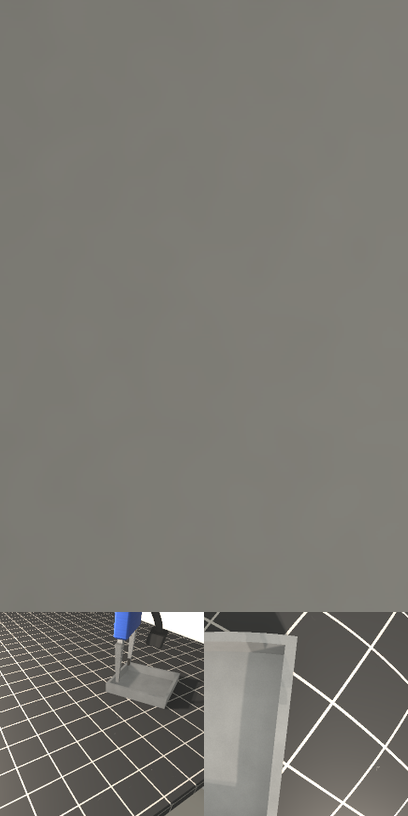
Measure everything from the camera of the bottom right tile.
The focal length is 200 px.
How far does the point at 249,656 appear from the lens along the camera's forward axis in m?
0.135

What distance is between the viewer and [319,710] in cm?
14.5

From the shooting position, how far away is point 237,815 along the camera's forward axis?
13.5 cm

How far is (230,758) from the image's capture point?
134 mm

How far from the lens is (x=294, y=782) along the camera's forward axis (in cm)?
14.4

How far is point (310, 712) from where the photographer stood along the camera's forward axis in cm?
14.4

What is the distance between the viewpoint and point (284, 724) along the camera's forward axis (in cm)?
11.6

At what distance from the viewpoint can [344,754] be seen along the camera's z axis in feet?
0.487

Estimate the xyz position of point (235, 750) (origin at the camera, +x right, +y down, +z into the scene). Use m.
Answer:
(-0.051, 0.026, 0.134)

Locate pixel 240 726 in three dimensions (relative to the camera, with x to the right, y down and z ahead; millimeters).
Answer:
(-46, 8, 135)

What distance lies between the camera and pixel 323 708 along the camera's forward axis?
146 mm
